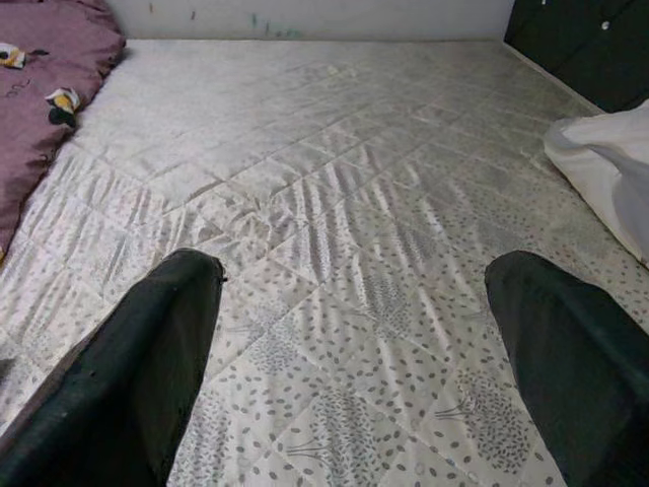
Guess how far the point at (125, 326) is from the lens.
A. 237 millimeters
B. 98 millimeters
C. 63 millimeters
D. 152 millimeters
C. 63 millimeters
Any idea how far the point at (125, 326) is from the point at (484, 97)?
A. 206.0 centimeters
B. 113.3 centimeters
B. 113.3 centimeters
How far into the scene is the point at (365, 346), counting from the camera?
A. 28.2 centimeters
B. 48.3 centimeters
B. 48.3 centimeters
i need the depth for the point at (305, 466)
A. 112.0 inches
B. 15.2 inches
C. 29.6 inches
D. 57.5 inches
B. 15.2 inches
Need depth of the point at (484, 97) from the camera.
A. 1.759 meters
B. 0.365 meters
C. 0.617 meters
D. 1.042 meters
D. 1.042 meters
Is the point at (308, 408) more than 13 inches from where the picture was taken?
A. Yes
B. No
A. Yes
